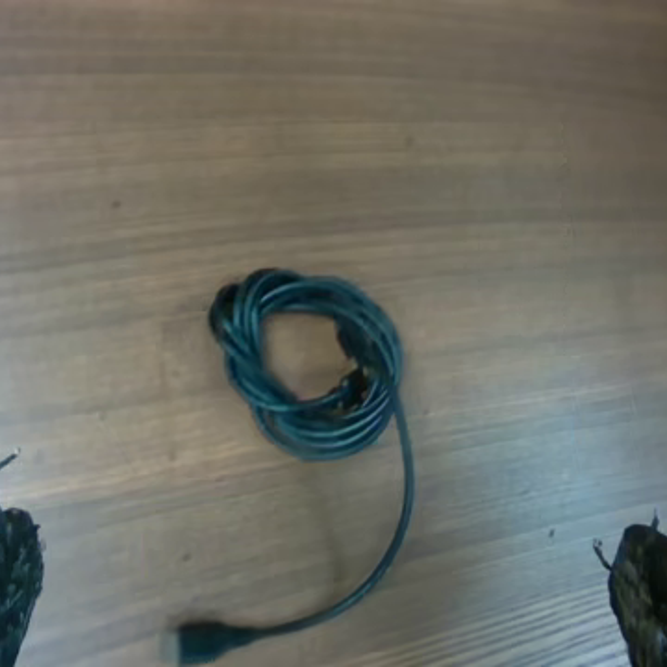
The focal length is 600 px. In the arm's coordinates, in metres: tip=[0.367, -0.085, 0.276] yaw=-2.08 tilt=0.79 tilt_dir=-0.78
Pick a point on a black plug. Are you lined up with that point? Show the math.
Black plug: pixel (208, 638)
Spot straight below the gripper: (204, 524)
Error right in the image: about 0.007 m
Error up in the image: about -0.064 m
Image right, in the arm's axes = (cos(yaw), sin(yaw)) = (cos(-2.08), sin(-2.08)) = (-0.487, -0.873)
Image up, in the arm's axes = (-sin(yaw), cos(yaw)) = (0.873, -0.487)
Move = error right * image right + error up * image up = 0.007 * (-0.487, -0.873) + (-0.064) * (0.873, -0.487) = (-0.059, 0.025) m
New position = tip + move = (0.367, -0.085) + (-0.059, 0.025) = (0.308, -0.060) m
Distance to move = sqrt((-0.059)^2 + 0.025^2) = 0.064 m
Lined up (within 0.02 m)? 0.064 >= 0.02, so no
